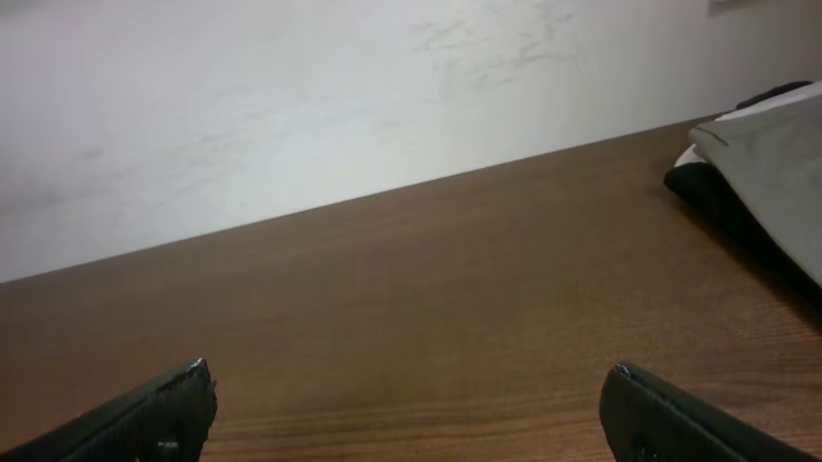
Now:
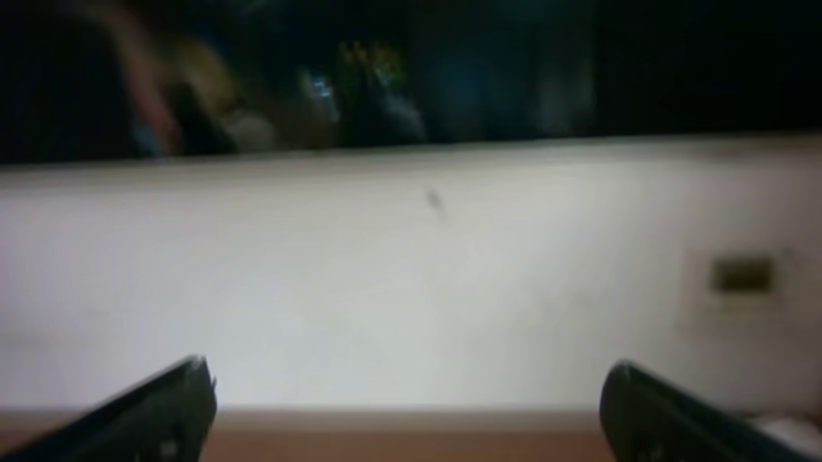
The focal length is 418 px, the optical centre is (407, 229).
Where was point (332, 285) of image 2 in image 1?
[295, 49]
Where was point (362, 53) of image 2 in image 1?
out of view
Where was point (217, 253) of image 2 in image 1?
[165, 44]
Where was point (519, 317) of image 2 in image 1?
[505, 32]
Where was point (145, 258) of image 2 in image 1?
[95, 72]
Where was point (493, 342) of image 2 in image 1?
[482, 70]
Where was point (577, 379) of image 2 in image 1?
[580, 92]
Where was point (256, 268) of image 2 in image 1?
[211, 51]
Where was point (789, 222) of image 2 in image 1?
out of view
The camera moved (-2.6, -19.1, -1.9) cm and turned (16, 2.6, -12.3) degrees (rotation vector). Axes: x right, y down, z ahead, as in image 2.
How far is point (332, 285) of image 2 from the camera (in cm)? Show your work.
Match in image 1: (295, 49)
Lens distortion: small
With the camera's turn undone = (295, 49) rotated by (-16, -2.6, 12.3) degrees = (311, 154)
Parallax in y = 154 - 285 = -131 px
Pixels from centre = 154 - 229 = -75 px
Depth = (focal length * move down - pixels from centre * move ahead) / parallax = (418 * (-19.1) - (-75) * (-1.9)) / (-131) = (-7983.8 - 142.5) / (-131) = -8126.3 / (-131) = 62.0 cm
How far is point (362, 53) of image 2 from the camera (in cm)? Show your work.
Match in image 1: out of view, so can't triangulate
Depth by eye: about 51.3 cm
